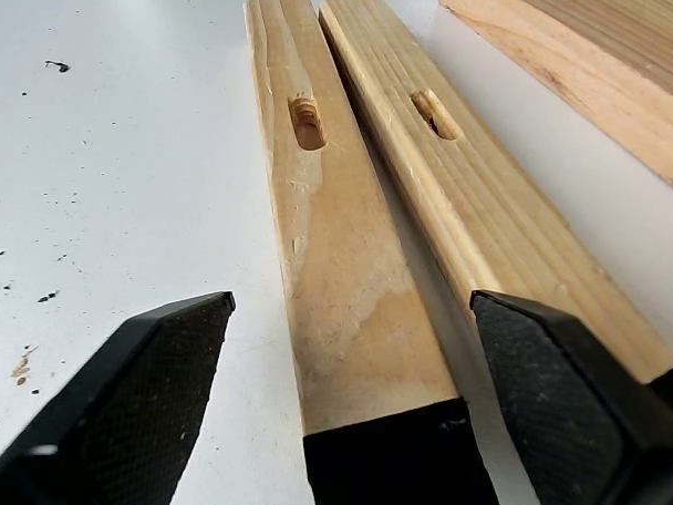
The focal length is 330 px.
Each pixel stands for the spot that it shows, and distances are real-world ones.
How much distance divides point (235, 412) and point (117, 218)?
0.090 metres

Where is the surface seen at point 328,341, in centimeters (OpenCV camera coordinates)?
(-0.2, 2.3, 8.4)

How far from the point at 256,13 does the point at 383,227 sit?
0.480ft

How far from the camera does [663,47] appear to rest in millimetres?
153

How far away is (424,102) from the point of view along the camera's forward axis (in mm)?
145

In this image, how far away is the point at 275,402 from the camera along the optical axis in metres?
0.094

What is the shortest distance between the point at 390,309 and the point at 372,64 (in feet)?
0.396

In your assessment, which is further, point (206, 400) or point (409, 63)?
point (409, 63)

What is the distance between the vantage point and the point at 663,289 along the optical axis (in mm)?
107

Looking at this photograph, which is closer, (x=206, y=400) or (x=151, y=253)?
(x=206, y=400)

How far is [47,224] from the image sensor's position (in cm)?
13.1

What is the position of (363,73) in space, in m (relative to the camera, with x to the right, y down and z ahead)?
(0.012, -0.079, 0.155)

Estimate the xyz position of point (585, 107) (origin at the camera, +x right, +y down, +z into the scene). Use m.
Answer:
(0.118, -0.069, 0.163)

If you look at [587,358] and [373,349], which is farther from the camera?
[373,349]

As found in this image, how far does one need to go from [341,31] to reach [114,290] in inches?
6.00

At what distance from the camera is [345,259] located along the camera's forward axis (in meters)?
0.098

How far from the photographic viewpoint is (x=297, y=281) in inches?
3.77

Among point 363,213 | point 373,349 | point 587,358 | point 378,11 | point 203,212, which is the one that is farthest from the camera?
point 378,11

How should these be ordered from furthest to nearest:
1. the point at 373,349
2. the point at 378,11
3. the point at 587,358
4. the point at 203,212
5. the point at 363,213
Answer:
the point at 378,11 → the point at 203,212 → the point at 363,213 → the point at 373,349 → the point at 587,358

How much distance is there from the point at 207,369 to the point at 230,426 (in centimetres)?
1.8

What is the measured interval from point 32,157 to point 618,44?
0.262 m

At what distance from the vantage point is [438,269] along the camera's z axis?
124mm

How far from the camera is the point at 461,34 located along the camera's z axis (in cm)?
20.9
